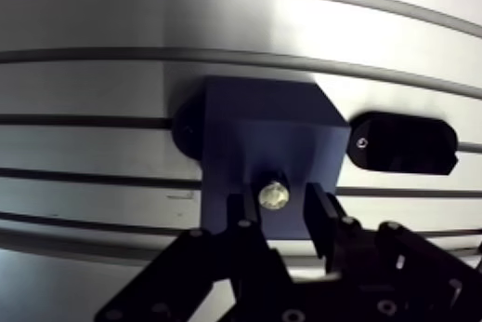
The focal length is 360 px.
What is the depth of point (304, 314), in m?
0.083
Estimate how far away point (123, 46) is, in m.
0.218
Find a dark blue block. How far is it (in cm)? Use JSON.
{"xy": [275, 127], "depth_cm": 17.3}
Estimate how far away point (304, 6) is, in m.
0.206
